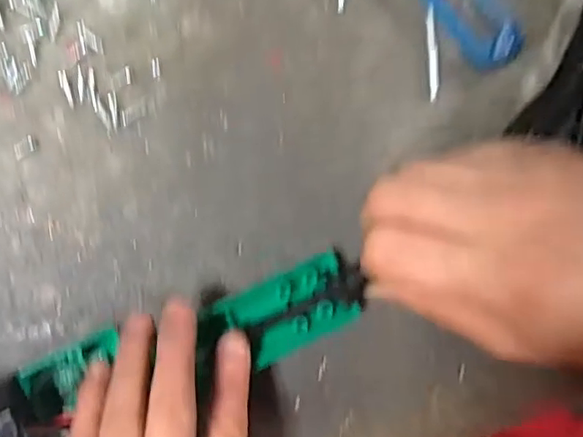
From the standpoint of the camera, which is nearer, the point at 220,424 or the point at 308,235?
the point at 220,424

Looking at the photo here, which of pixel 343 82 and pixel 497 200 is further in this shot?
pixel 343 82

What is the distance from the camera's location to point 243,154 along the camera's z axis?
0.899 feet

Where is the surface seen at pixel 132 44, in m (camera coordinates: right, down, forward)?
(-0.076, -0.083, 0.271)

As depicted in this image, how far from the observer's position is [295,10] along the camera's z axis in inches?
11.08

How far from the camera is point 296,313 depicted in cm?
27.0

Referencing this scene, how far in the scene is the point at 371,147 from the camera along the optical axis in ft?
0.94

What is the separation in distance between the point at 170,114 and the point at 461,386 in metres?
0.18

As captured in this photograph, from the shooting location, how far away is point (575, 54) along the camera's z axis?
0.889ft

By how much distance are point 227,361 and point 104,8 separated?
0.17 metres

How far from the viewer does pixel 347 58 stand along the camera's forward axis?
0.29 m

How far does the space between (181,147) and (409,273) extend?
0.12 m

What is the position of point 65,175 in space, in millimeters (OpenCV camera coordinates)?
(-110, -21, 268)

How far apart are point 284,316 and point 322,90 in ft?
0.35

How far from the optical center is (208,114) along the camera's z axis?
27.3 centimetres

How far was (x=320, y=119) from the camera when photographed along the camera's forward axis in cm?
28.3

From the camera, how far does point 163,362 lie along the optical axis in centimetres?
22.1

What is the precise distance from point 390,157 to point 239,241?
7.9 centimetres

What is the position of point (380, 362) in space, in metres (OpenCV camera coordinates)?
(0.038, 0.068, 0.287)

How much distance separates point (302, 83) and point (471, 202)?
9.8cm
